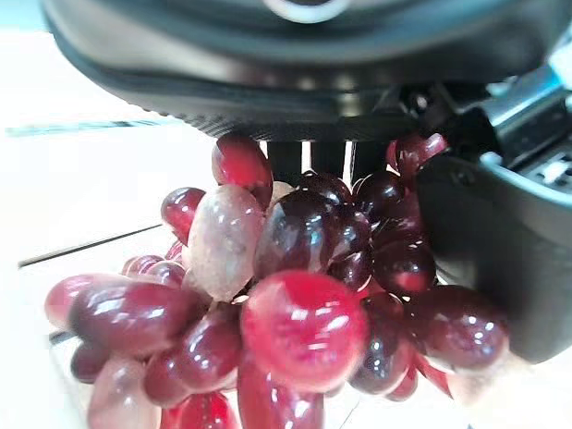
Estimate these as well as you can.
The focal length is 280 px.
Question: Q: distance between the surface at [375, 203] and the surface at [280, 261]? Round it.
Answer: 0.05 m

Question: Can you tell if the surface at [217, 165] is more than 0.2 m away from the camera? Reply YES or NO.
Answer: NO

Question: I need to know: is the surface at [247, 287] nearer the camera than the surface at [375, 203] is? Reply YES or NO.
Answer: YES

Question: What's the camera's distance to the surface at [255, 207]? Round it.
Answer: 0.08 m

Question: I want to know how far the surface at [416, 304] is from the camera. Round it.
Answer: 0.07 m

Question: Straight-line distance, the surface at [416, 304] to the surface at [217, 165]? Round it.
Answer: 0.07 m

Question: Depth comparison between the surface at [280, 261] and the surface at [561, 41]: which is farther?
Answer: the surface at [280, 261]

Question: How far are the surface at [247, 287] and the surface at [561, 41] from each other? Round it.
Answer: 0.08 m

